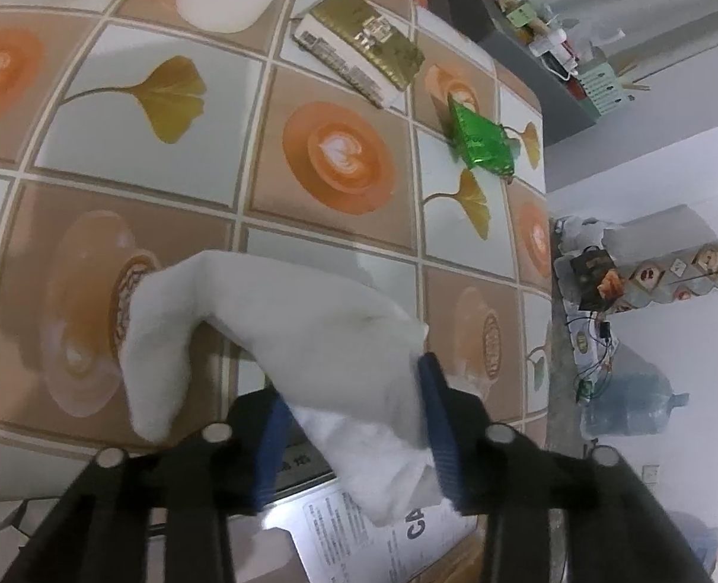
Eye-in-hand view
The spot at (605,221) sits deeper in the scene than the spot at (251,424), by 127.3 cm.
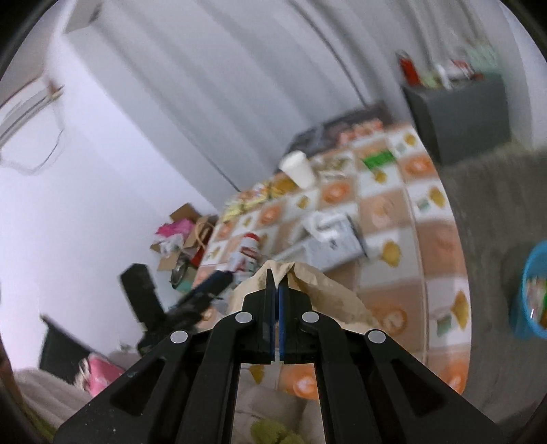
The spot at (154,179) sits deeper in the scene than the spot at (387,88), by 61.0 cm.
